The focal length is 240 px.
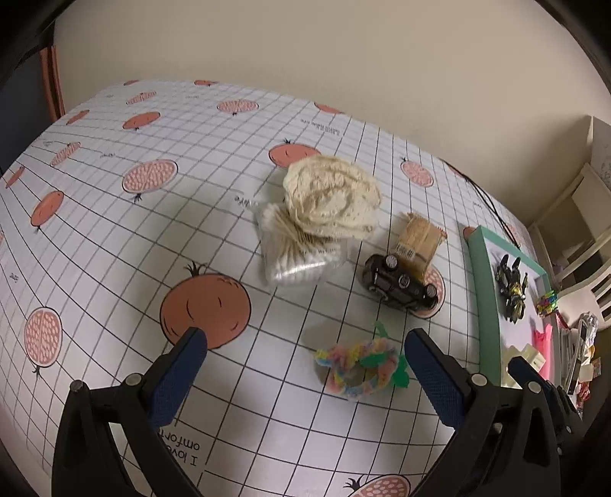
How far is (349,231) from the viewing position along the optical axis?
0.524ft

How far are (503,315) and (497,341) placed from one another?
8.1 centimetres

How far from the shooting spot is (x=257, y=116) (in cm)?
31.4

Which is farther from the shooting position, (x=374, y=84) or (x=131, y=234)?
(x=374, y=84)

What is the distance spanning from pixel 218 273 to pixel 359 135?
1.053 feet

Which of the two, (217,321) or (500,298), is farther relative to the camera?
(500,298)

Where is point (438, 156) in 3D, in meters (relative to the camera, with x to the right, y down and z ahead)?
(0.312, -0.247, 0.440)

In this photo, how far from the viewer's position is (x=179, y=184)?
21.4 cm

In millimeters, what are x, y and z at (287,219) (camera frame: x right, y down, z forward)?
(-13, -35, 184)

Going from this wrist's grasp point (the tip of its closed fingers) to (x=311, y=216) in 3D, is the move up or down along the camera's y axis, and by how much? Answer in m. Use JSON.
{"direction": "up", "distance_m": 0.067}

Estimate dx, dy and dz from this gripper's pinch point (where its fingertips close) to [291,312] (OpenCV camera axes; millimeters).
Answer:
(-9, 3, 44)

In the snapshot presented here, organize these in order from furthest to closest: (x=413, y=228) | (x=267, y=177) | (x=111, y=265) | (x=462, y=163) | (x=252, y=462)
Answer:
(x=462, y=163) → (x=267, y=177) → (x=413, y=228) → (x=111, y=265) → (x=252, y=462)

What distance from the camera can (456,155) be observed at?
41.7 centimetres

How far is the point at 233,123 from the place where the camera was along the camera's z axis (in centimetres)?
29.1

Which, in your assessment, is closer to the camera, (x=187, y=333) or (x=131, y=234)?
(x=187, y=333)

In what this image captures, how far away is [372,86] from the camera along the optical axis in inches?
14.59

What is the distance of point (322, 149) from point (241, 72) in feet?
1.182

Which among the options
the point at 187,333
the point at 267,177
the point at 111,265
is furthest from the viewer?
the point at 267,177

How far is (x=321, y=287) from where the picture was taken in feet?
0.625

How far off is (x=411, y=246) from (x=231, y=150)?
232mm

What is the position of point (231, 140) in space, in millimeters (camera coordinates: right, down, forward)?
(-95, -160, 267)

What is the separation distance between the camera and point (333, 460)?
122mm

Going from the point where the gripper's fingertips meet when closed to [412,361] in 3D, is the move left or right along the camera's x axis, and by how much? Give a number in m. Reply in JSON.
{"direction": "right", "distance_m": 0.051}

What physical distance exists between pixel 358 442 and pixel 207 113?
45.1 centimetres

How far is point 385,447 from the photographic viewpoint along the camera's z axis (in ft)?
0.432

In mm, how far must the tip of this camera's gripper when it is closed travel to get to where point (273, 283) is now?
56

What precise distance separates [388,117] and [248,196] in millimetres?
397
